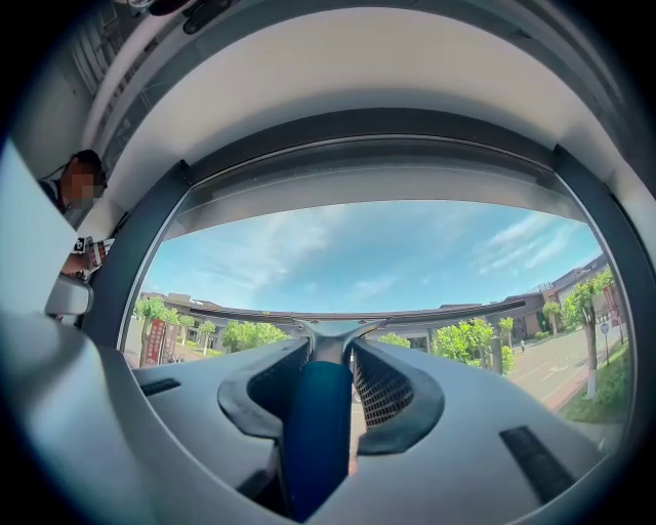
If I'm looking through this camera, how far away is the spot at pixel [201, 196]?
The spot at pixel [201, 196] lies at roughly 0.500 meters from the camera.
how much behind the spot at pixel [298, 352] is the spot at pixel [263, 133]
With the spot at pixel [298, 352] set to zero depth, the spot at pixel [263, 133] sits at 0.288 meters.
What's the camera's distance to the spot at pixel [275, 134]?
From where the picture was taken, the spot at pixel [275, 134] is about 0.371 meters away.
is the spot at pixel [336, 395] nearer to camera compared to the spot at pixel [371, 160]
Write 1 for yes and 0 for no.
1
